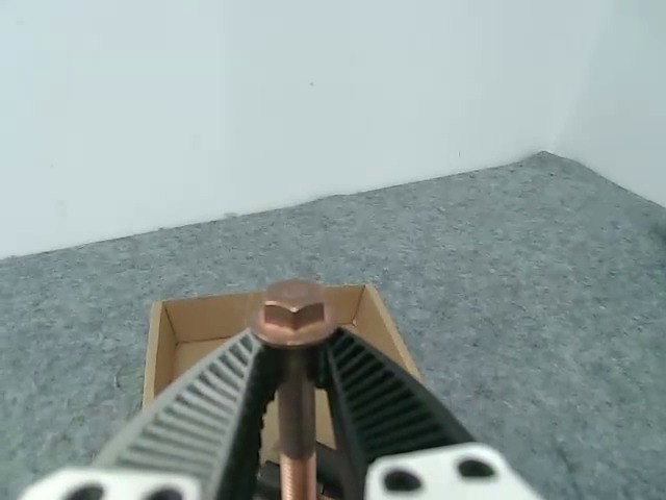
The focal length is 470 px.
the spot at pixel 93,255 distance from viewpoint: 15.1 in
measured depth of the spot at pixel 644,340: 15.0 in
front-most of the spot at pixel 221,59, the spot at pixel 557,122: The spot at pixel 221,59
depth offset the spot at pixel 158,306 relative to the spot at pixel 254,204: -7.4 in
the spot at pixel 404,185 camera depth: 22.0 in
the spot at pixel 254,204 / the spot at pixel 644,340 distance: 14.6 in
